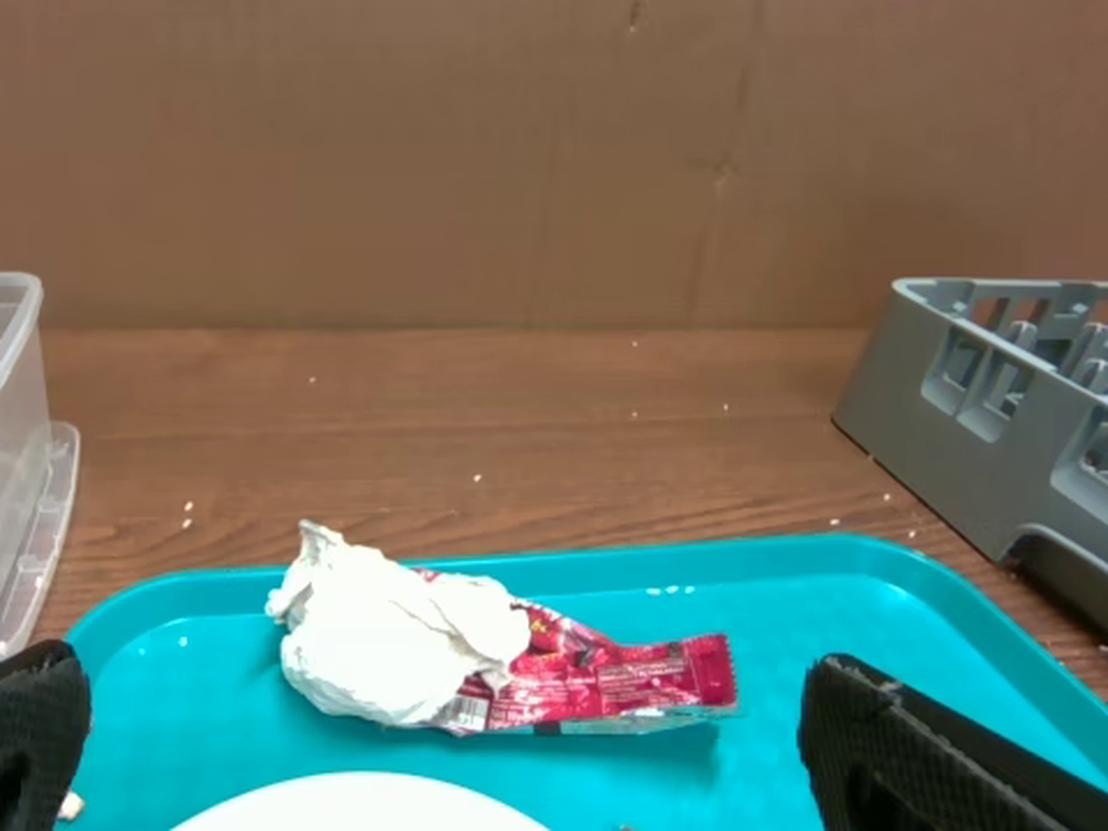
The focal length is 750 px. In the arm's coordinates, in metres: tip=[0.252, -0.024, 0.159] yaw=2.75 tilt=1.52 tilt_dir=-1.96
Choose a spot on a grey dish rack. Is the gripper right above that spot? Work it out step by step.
Grey dish rack: at (1012, 405)
Where the gripper would land: below the picture
Gap right in the picture: about 0.317 m
Gap up in the picture: about 0.294 m
Picture right, in the arm's axes = (cos(yaw), sin(yaw)) = (cos(2.75), sin(2.75)) = (-0.924, 0.382)
Picture up, in the arm's axes = (-sin(yaw), cos(yaw)) = (-0.382, -0.924)
Move = gap right * picture right + gap up * picture up = 0.317 * (-0.924, 0.382) + 0.294 * (-0.382, -0.924) = (-0.405, -0.151) m
New position = tip + move = (0.252, -0.024) + (-0.405, -0.151) = (-0.153, -0.175) m
Length of the move = sqrt((-0.405)^2 + (-0.151)^2) = 0.432 m
Lined up (within 0.02 m)? 0.432 >= 0.02, so no
